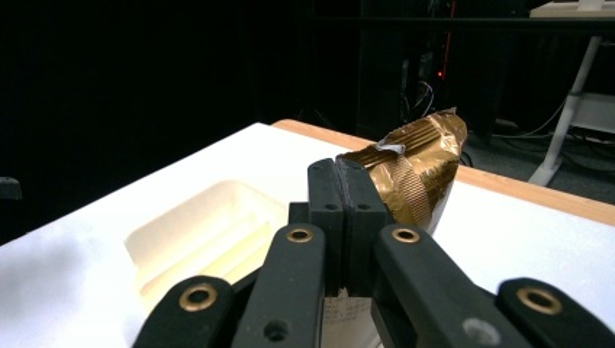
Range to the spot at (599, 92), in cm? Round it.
around 126 cm
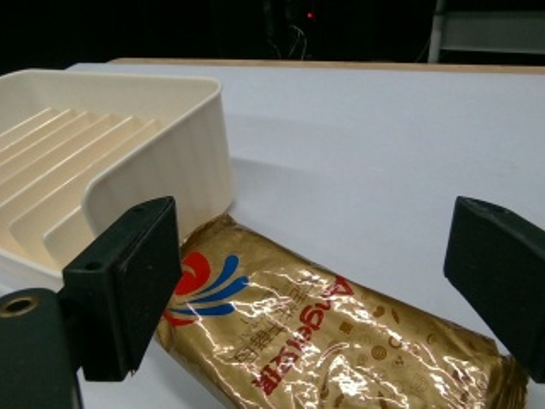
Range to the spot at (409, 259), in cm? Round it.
around 22 cm
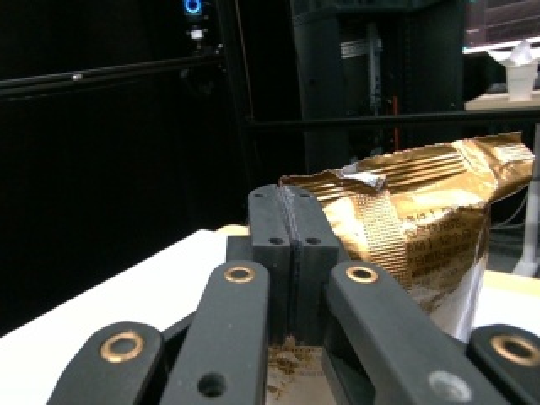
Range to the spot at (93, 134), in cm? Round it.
around 115 cm
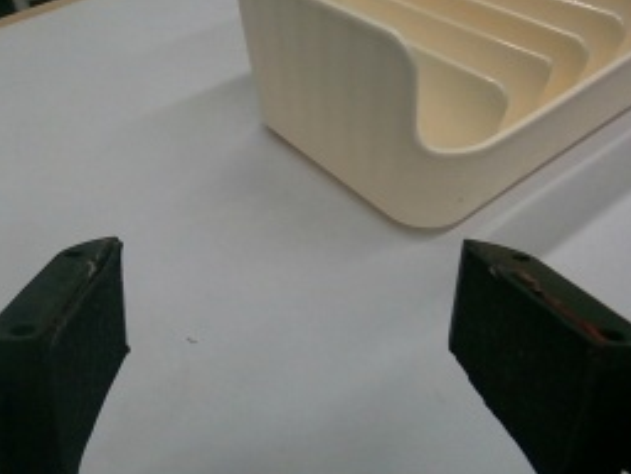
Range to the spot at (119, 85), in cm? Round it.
around 33 cm
